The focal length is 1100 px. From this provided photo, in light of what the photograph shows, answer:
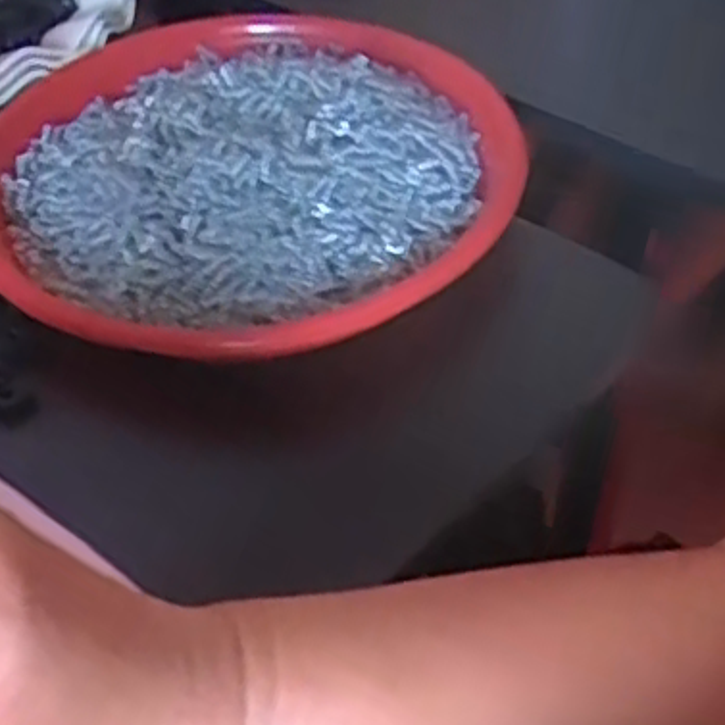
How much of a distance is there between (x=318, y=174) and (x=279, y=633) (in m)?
0.22

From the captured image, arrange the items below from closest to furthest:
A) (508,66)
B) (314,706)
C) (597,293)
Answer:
1. (314,706)
2. (597,293)
3. (508,66)

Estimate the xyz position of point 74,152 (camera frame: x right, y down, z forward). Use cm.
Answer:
(-13.2, -9.6, 49.1)

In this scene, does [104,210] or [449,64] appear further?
[449,64]

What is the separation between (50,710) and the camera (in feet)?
0.76

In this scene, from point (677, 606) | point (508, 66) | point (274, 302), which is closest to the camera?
point (677, 606)

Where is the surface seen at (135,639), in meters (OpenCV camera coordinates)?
(-0.053, 0.065, 0.254)

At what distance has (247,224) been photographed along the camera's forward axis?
1.428 ft

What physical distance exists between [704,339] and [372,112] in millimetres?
705

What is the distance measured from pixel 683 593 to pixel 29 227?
0.994 ft

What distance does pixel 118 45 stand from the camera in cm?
55.2

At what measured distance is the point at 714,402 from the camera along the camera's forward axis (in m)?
1.15

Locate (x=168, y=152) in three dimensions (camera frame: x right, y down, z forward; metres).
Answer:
(-0.083, -0.090, 0.463)

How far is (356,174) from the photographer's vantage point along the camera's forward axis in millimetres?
455

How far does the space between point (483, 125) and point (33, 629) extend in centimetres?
33.3

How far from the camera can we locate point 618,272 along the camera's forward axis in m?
0.47

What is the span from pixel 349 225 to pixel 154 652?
22.6cm

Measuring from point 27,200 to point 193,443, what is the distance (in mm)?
136

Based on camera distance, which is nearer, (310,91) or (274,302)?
(274,302)

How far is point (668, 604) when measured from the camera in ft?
1.04

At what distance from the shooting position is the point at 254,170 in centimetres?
44.9

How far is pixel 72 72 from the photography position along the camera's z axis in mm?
541
